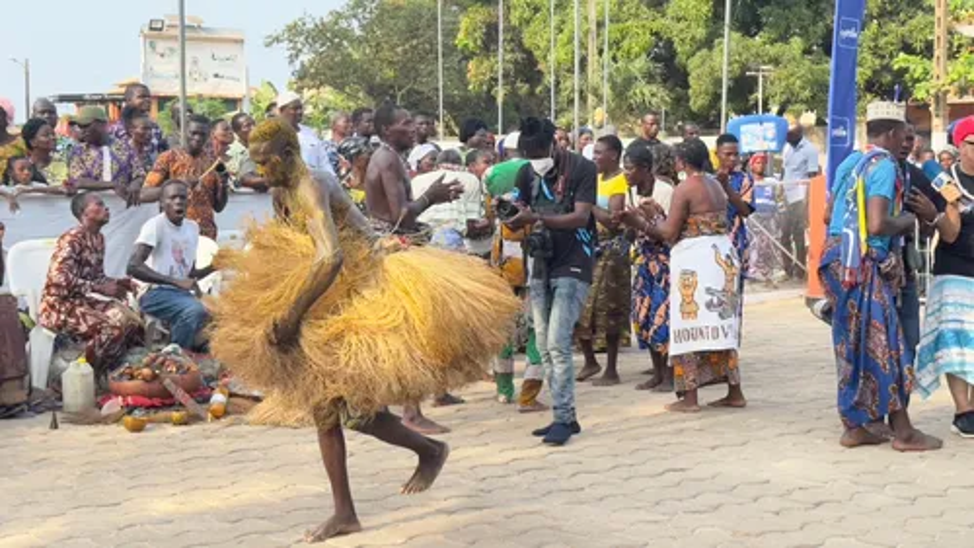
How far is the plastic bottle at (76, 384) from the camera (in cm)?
885.9
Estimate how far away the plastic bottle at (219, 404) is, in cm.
873.4
